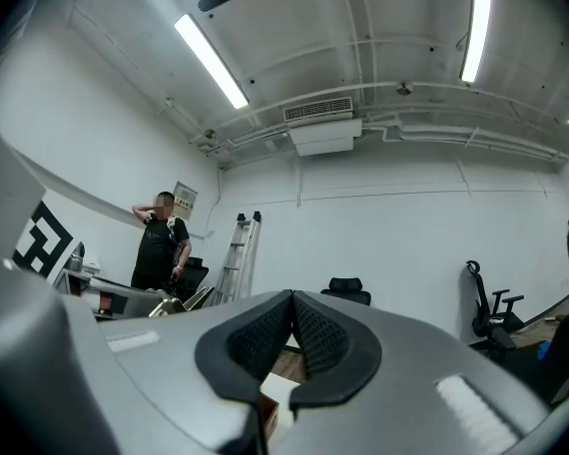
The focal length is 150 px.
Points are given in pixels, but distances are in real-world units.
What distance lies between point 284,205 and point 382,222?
544.2cm

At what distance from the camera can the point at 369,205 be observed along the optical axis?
7002mm

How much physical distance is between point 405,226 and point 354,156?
5033mm

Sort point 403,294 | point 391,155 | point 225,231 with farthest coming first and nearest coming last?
1. point 225,231
2. point 391,155
3. point 403,294

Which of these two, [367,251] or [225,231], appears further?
[225,231]

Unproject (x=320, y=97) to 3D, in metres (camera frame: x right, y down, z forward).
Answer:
(1.950, -7.094, 6.579)

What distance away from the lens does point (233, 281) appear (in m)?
8.487

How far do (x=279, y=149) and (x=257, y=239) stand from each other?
6.649m

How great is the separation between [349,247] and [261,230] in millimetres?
5025

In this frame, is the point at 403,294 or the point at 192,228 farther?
the point at 192,228

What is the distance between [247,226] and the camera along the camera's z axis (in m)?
9.466

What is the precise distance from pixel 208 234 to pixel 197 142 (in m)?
6.722

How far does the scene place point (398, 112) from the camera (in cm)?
533.5

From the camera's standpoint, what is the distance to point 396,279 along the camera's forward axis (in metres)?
5.486

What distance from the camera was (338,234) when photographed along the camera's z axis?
714.0 cm

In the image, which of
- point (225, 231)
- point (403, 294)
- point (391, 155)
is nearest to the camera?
point (403, 294)

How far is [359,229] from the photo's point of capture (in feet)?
22.404

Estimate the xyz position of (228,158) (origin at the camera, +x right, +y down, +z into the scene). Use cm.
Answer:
(-444.7, -540.5, 1090.0)

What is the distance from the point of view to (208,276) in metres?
9.184

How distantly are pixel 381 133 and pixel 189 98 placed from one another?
1170.1 centimetres

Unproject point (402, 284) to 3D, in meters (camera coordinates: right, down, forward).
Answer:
(5.031, 2.508, 5.315)

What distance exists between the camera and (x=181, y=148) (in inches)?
327.94

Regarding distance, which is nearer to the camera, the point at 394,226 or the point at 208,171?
the point at 394,226
